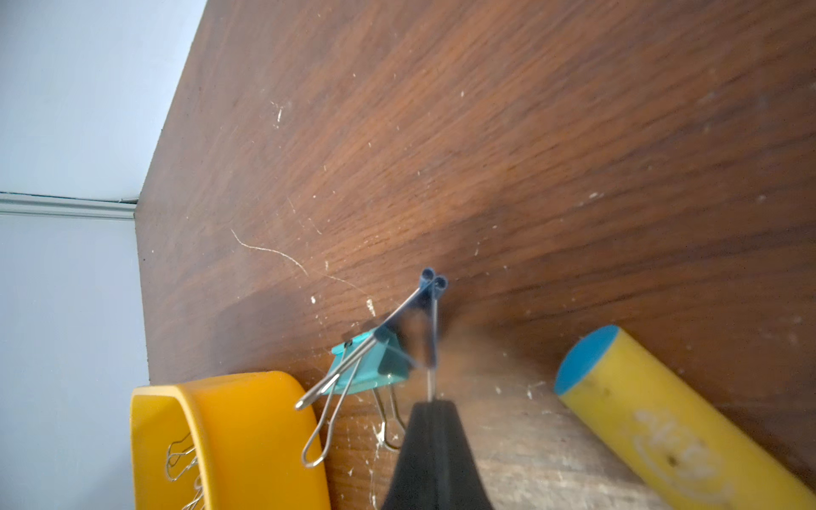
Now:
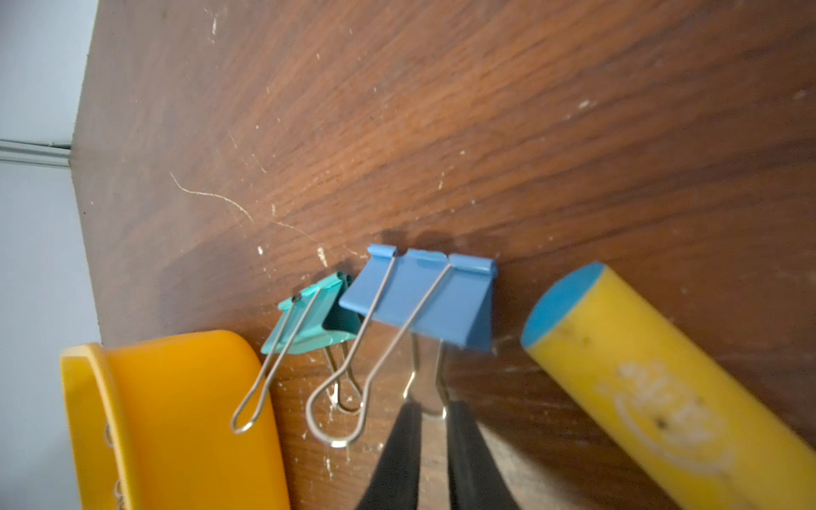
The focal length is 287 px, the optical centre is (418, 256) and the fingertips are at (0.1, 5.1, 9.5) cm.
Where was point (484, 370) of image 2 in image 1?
[521, 412]
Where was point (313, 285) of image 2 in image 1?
[364, 333]
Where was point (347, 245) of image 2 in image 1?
[394, 298]
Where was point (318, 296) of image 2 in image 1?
[372, 344]
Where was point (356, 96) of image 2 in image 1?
[403, 177]
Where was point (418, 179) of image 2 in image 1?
[457, 246]
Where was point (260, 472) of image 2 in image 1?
[311, 507]
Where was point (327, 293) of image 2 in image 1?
[379, 341]
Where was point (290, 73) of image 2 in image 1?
[345, 156]
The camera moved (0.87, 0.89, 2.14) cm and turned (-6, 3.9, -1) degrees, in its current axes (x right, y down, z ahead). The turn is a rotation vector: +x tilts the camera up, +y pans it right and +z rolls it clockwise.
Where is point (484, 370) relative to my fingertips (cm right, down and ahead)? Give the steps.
Match in image 1: (521, 412)
Lens distortion: small
Without the rotation = (521, 412) rotated by (6, -3.9, 1) degrees = (493, 374)
Shift in x = 493 - 484 = 9 px, too small to triangulate
Depth by eye: about 9.4 cm
Right of the camera: about 2.2 cm
Down from the camera: about 3.5 cm
From the fingertips = (right, down, depth) - fingertips = (2.2, 3.5, 9.4) - (0.1, 5.1, 9.5) = (2.1, -1.6, -0.1) cm
Between the fingers? maybe
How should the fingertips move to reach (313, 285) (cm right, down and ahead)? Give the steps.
Match in image 1: (364, 333)
Lens distortion: small
Without the rotation = (364, 333) rotated by (6, -3.9, 1) degrees = (344, 301)
Shift in x = 344 - 313 = 31 px
Pixels from centre = 344 - 418 = -74 px
Depth = (focal length * move right - pixels from centre * move ahead) / shift = (287 * 0.87 - (-74) * 2.14) / 31 = (249.69 - (-158.36)) / 31 = 408.05 / 31 = 13.2 cm
Right of the camera: about -4.9 cm
Down from the camera: about 1.2 cm
From the fingertips = (right, down, depth) - fingertips = (-4.9, 1.2, 13.2) - (0.1, 5.1, 9.5) = (-5.0, -3.9, 3.7) cm
Between the fingers? no
